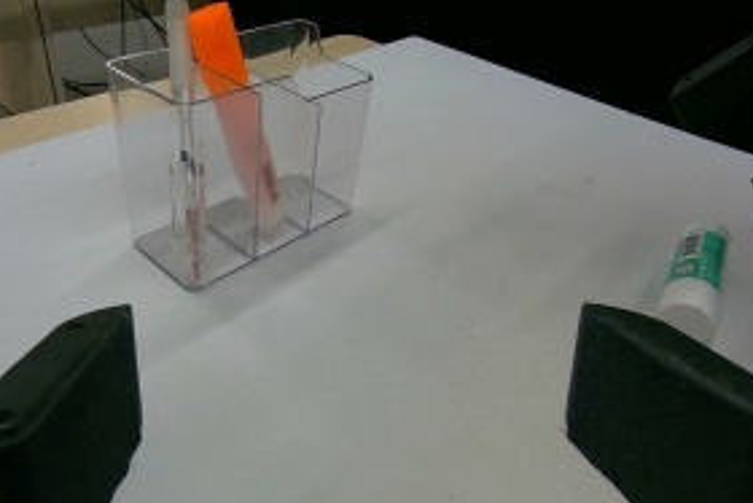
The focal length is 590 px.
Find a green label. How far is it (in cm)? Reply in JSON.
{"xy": [700, 259], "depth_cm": 31.6}
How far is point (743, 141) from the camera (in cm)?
74.6
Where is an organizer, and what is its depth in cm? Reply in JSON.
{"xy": [259, 135], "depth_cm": 27.2}
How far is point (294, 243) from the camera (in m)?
0.343
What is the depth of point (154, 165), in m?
0.274
